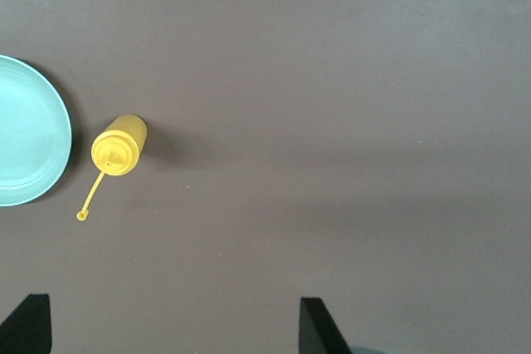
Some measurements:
The approach depth from the fingertips to the yellow squeeze bottle at (117, 147) is about 10 inches.
From the hand's current position, the yellow squeeze bottle at (117, 147) is to the left.
